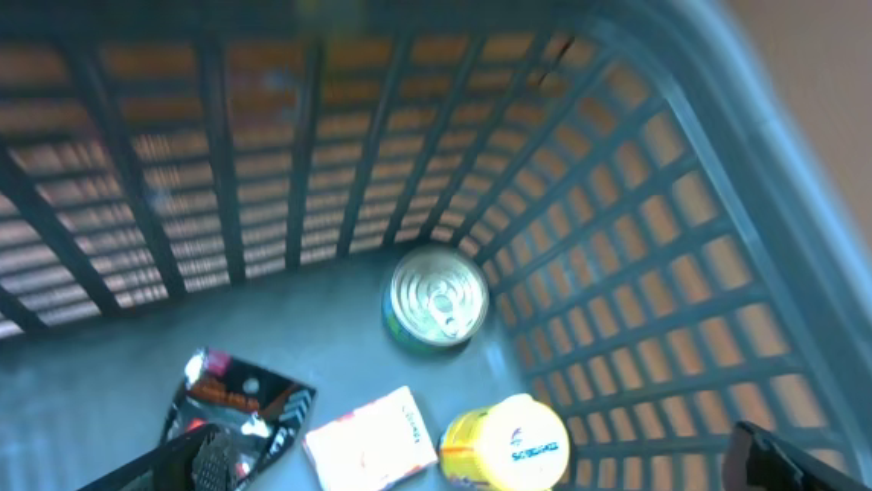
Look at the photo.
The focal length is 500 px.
Prompt: Which side of the photo is the basket at pixel x=238, y=142 on, right or left?
A: right
B: left
Response: B

Prompt: A person stands opposite the camera, facing it. Is 'reach right from the yellow canister at pixel x=505, y=441' the right advice for getting the white-and-red packet at pixel x=371, y=449?
A: yes
B: no
Response: A

Prompt: The gripper is over the yellow canister at pixel x=505, y=441 and must go to the white-and-red packet at pixel x=371, y=449. Which way across the image should it move, right or left?
A: left
B: right
Response: A

